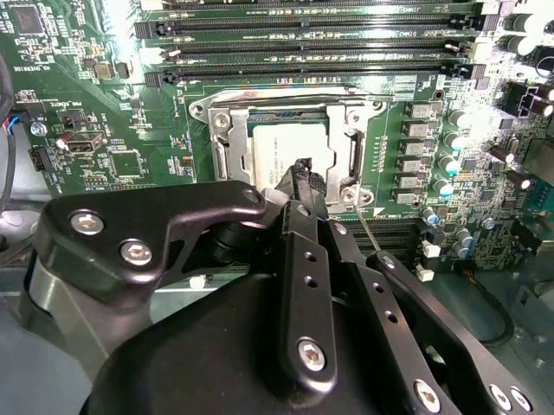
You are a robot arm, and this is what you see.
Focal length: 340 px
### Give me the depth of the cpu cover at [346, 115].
Roughly 177 millimetres.

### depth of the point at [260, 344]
Roughly 70 millimetres.

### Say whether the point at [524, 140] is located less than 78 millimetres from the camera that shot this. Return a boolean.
False

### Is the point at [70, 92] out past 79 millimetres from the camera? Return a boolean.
True

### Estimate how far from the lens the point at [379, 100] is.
Roughly 178 millimetres.

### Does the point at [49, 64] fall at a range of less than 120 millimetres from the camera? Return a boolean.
False

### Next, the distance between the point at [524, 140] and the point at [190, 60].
Roughly 186 millimetres.

